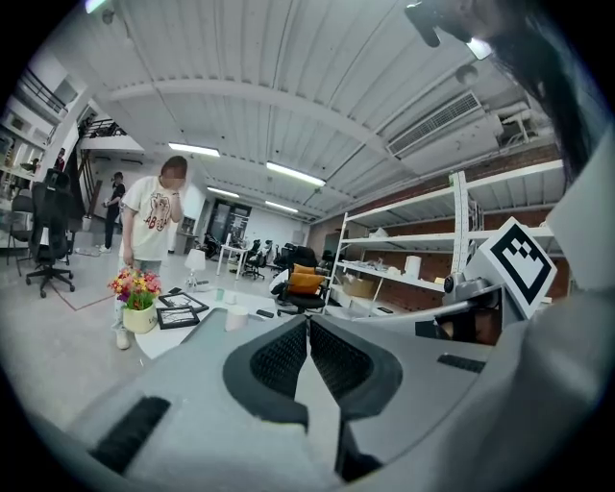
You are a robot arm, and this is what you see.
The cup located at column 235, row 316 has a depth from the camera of 0.460 metres.
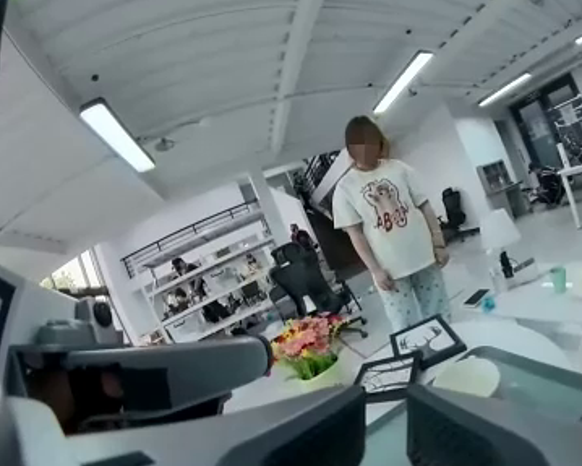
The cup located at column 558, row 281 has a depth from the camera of 0.557 metres.
